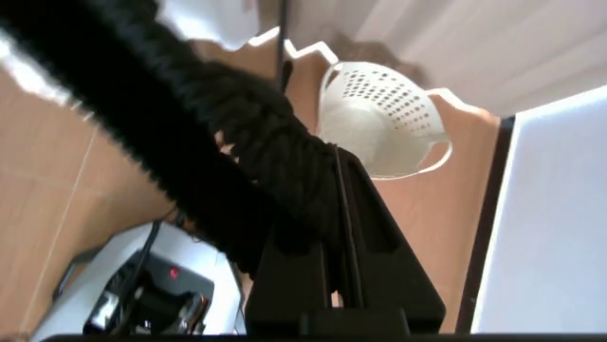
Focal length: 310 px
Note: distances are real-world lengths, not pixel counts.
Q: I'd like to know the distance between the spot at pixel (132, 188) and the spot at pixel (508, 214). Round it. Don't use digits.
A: one hundred fifty-two centimetres
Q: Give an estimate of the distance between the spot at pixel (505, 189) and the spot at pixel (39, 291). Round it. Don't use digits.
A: one hundred ninety centimetres
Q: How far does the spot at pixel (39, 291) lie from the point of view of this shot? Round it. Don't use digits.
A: one hundred sixteen centimetres
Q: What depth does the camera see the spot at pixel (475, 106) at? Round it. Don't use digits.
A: one hundred forty centimetres
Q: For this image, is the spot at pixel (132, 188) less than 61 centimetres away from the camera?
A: no
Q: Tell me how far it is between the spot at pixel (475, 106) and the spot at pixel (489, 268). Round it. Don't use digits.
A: seventy-one centimetres
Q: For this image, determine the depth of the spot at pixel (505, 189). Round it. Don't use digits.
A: one hundred thirty-one centimetres
